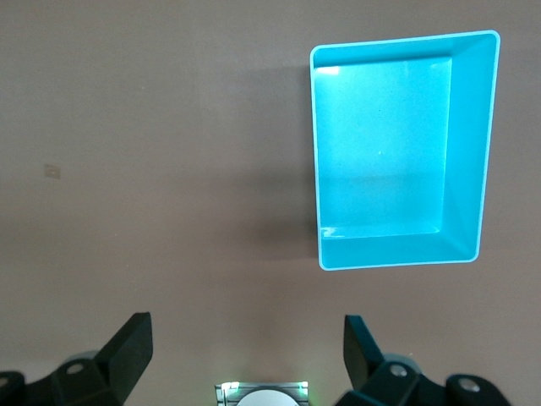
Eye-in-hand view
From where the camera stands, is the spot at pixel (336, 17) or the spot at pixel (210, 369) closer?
spot at pixel (336, 17)

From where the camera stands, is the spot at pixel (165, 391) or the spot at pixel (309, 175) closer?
spot at pixel (309, 175)

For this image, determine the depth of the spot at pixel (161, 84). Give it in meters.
0.536

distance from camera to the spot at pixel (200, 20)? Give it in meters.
0.509

